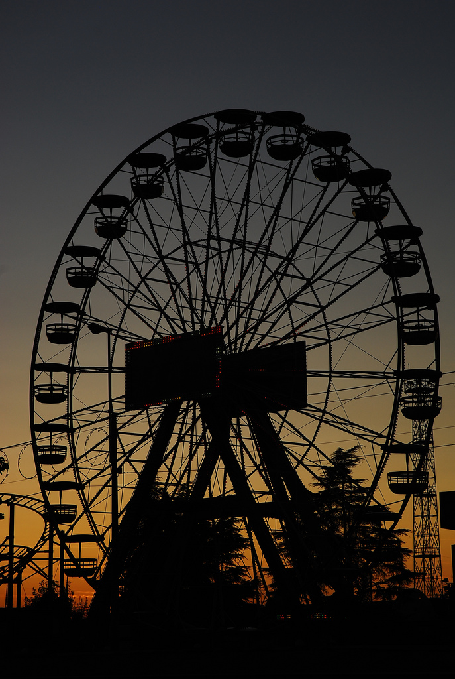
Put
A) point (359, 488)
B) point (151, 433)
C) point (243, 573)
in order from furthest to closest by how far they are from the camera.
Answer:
point (243, 573) > point (151, 433) > point (359, 488)

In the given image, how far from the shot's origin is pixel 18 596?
107 feet

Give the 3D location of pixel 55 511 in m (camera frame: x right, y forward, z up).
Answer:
(-5.80, 31.70, -5.81)

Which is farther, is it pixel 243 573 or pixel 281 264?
pixel 243 573

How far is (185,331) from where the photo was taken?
97.6ft

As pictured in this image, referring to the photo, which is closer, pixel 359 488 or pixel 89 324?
pixel 359 488

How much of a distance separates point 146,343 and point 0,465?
11562 mm

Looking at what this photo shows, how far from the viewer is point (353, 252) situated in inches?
1107

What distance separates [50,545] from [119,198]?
13.7 m

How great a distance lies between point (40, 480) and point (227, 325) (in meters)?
8.45

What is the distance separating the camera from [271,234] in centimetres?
2939

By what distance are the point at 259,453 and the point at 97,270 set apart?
9393 mm

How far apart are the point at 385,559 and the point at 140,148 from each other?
32.9 m

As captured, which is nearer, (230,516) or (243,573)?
(230,516)

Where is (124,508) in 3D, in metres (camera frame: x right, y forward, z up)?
(-3.33, 30.44, -5.50)

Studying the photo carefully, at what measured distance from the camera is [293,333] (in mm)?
28203

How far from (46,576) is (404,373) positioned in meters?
19.4

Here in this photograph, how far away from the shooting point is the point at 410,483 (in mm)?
27328

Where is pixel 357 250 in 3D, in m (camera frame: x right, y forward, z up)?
(3.87, 27.94, 2.66)

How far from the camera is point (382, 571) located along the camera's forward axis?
5606cm

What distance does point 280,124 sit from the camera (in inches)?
1188

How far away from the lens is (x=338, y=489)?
2105 inches

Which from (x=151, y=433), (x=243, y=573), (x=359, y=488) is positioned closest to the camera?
(x=359, y=488)
